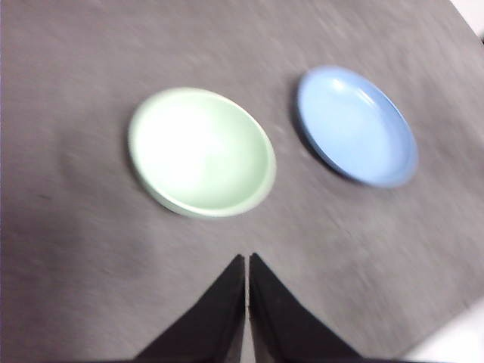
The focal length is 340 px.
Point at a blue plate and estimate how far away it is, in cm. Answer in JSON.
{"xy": [355, 125], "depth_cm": 52.1}
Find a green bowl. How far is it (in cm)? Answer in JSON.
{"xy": [200, 150], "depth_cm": 38.2}
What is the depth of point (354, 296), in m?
0.38
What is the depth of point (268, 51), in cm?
52.1
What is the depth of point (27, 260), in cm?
26.8
